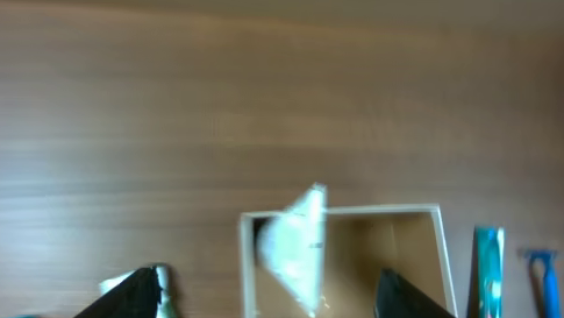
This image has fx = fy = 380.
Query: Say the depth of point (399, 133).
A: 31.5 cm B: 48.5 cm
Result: B
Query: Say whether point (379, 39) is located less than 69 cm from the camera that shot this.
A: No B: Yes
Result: B
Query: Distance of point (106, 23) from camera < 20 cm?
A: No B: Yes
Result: A
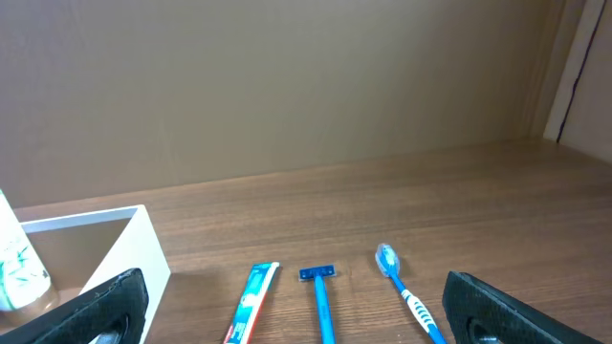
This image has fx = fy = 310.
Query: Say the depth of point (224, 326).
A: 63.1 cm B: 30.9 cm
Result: B
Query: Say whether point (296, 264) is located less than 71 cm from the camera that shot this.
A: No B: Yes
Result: B
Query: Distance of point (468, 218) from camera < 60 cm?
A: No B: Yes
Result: B
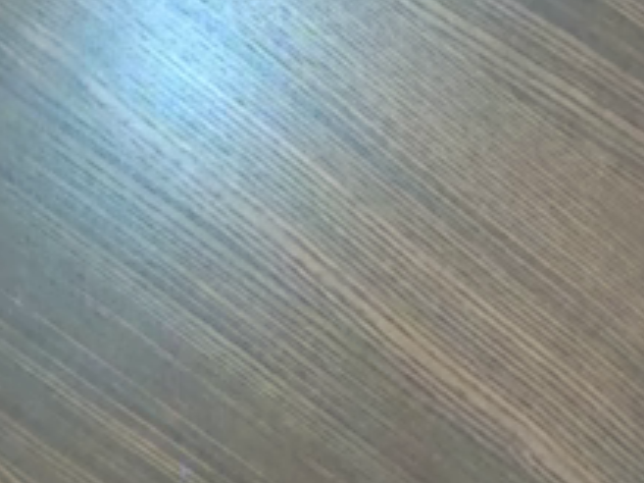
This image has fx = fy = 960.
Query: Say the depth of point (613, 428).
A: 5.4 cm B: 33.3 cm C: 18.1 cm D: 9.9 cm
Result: B
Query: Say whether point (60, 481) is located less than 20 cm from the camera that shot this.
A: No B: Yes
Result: A
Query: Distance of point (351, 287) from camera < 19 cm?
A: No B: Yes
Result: A
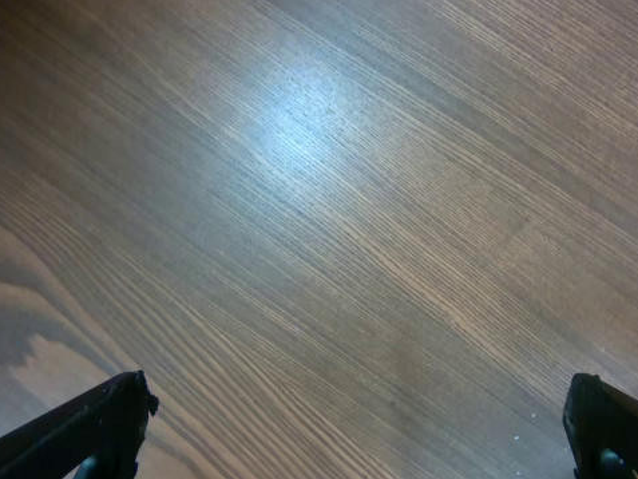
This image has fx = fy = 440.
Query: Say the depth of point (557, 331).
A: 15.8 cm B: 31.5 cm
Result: B
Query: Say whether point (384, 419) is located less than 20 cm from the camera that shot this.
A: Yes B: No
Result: B
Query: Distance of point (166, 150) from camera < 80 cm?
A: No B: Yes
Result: B
